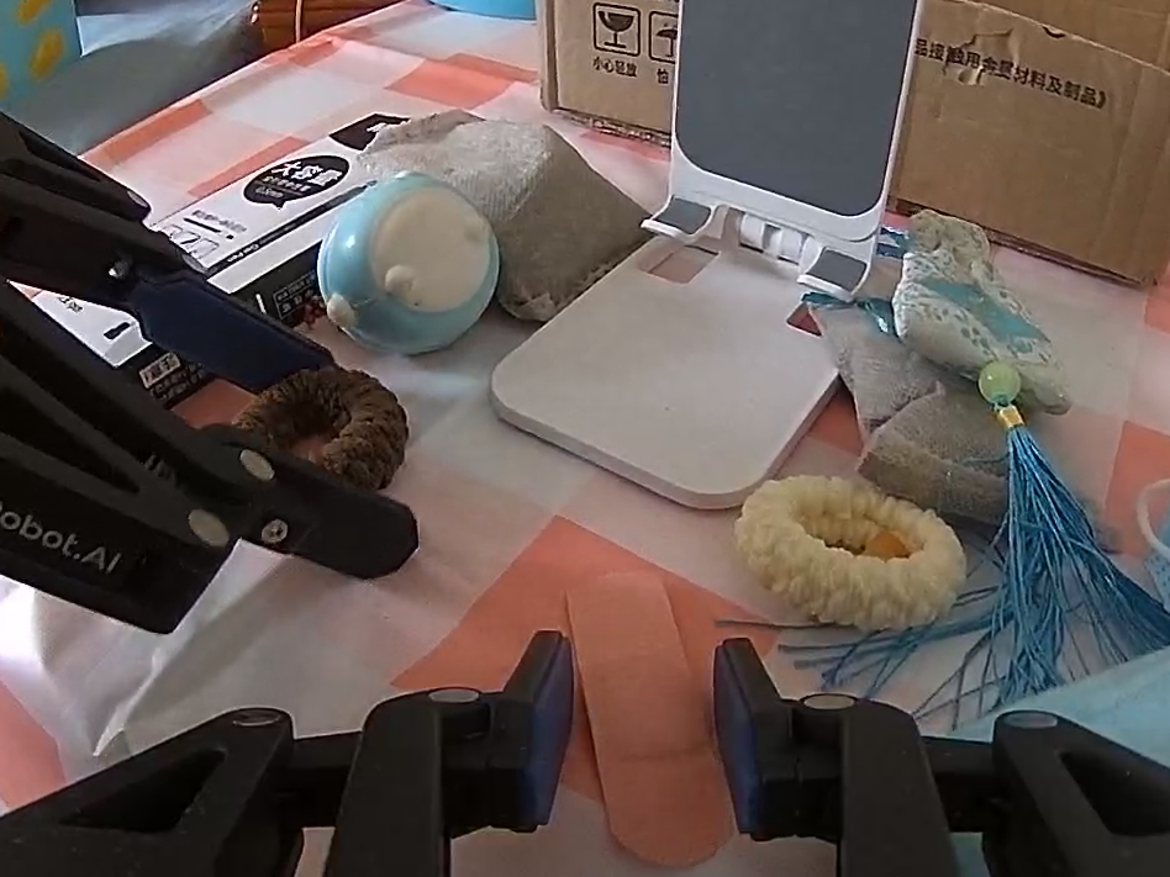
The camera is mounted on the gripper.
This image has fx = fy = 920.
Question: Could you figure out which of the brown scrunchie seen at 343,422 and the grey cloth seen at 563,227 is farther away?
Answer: The grey cloth.

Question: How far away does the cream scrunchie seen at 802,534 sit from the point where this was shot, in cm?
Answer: 17.6 centimeters.

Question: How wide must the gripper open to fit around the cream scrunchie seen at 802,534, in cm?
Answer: 4.6 centimeters.

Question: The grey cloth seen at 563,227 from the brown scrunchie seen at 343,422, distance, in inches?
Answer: 3.6 inches.

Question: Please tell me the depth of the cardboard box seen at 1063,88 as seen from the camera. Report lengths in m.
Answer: 0.250 meters.

